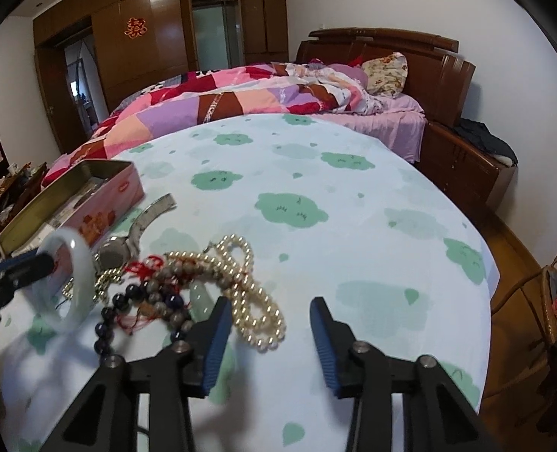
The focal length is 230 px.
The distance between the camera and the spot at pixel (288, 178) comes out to 0.258 metres.
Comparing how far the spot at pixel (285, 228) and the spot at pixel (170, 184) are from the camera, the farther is the spot at pixel (170, 184).
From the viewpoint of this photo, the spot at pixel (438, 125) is 1.016 metres away.
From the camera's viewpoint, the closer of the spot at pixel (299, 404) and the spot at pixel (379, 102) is the spot at pixel (299, 404).
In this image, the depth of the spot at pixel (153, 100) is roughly 0.868 metres.
